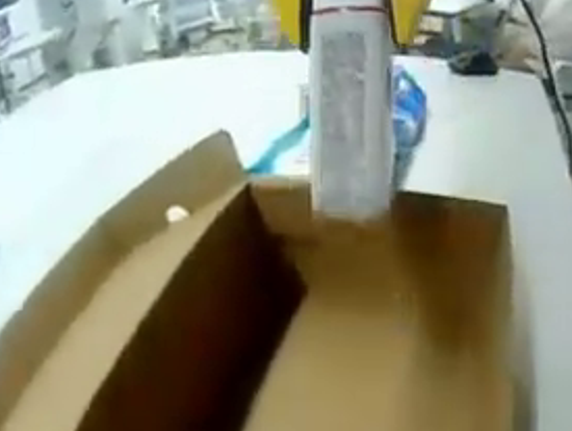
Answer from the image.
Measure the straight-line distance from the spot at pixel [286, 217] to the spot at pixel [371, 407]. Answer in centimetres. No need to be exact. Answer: 12
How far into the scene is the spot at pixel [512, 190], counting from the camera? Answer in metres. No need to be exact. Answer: 0.39
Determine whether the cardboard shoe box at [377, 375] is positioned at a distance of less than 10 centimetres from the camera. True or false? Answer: false
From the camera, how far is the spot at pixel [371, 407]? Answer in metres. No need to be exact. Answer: 0.22
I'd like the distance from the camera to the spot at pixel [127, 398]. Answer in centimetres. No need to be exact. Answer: 17
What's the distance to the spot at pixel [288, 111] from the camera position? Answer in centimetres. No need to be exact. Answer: 60
